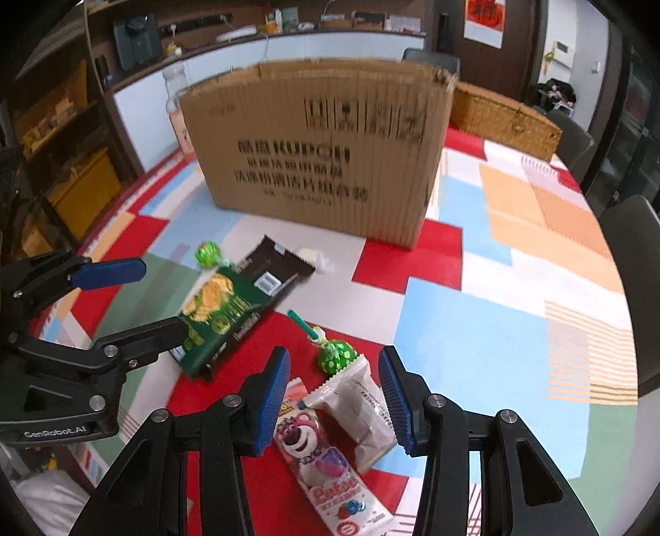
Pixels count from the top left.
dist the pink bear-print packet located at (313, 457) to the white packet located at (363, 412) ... 1.7 inches.
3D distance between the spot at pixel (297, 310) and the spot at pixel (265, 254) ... 2.2 inches.
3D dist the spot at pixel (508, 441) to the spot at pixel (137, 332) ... 6.0 inches.
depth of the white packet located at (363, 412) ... 5.3 inches.
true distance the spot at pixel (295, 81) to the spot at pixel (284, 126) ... 1.6 inches.
